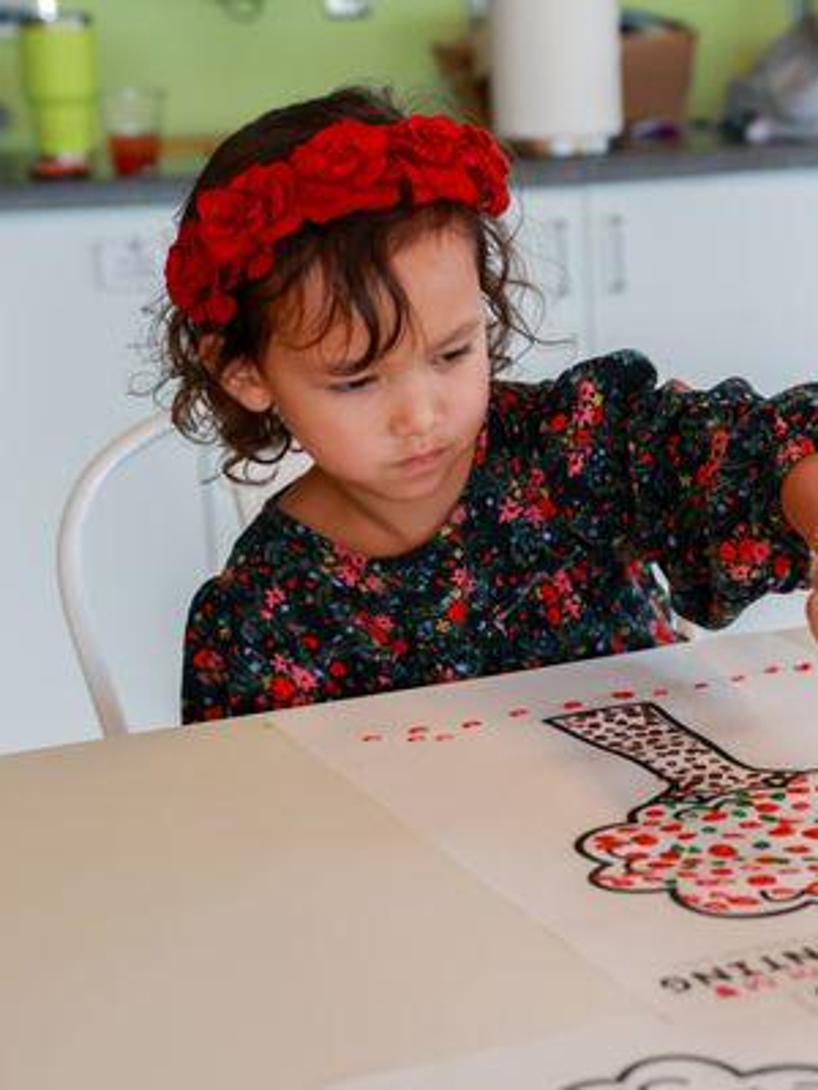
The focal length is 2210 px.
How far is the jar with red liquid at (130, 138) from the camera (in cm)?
302.9
